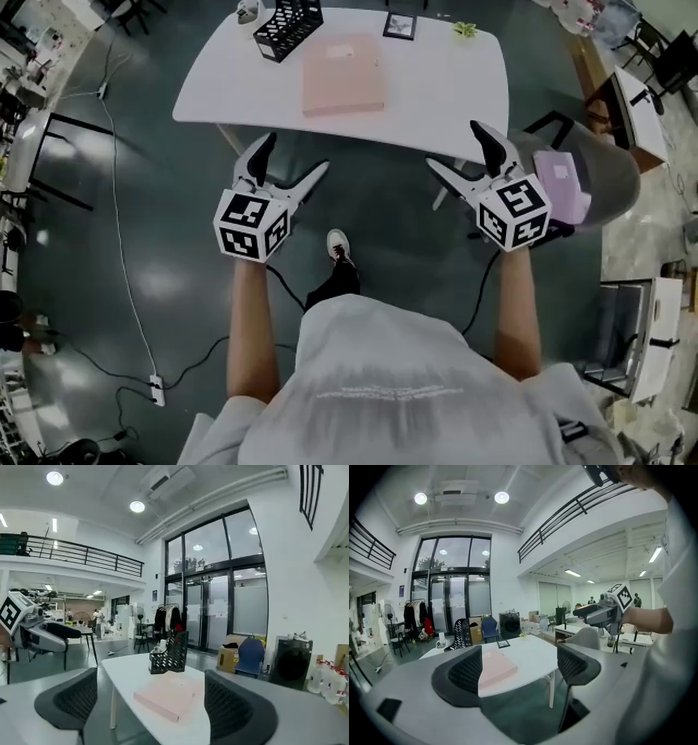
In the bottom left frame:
**Question:** What's the distance between the file holder at [169, 654] and the folder at [169, 697]?
**Answer:** About 0.34 m apart.

**Question:** What's the camera's distance to pixel [51, 657]?
**Answer:** 1.78 m from the camera.

**Question:** farther from camera: the folder at [169, 697] or the file holder at [169, 654]?
**Answer:** The file holder is further away.

**Question:** What distance separates pixel [190, 618] from the camera?
**Answer:** Maybe 4.13 m.

**Question:** From the camera, how far is pixel [78, 659]?
**Answer:** It's about 2.11 m away.

**Question:** Need to know the nearer one: pixel [154, 611] or pixel [83, 634].
**Answer:** It looks like pixel [83, 634] is nearer.

